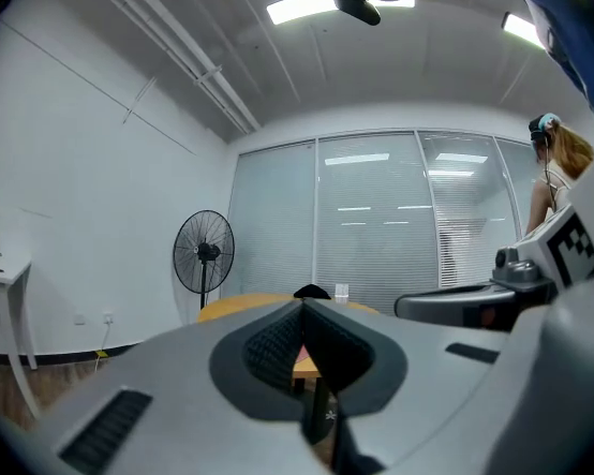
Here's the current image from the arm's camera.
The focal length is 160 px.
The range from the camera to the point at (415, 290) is 1.134 m.
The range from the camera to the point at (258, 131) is 1.897 m.
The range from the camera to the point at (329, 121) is 1.596 m.
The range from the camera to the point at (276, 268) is 1.547 m.
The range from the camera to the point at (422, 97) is 1.261 m.
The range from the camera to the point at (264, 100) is 1.915 m.
